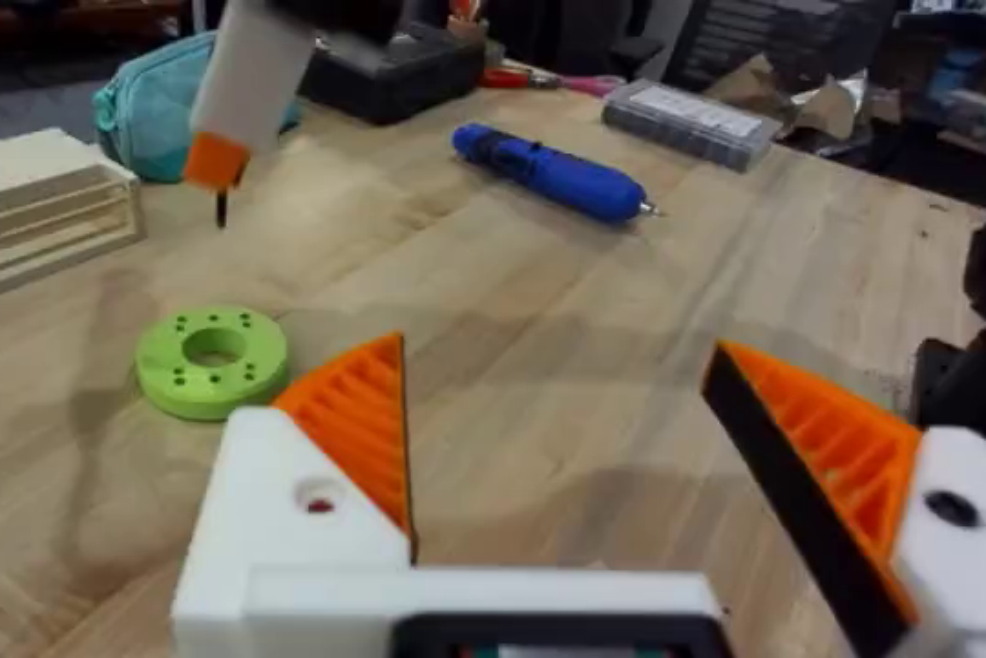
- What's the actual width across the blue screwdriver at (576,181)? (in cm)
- 4.5 cm, roughly.
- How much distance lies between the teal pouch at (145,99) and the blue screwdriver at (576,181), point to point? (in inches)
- About 15.2 in apart.
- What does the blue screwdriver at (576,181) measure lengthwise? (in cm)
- Roughly 21.1 cm.
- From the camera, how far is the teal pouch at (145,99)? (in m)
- Approximately 0.558 m.
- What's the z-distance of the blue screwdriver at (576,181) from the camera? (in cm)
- I'd say 61.9 cm.
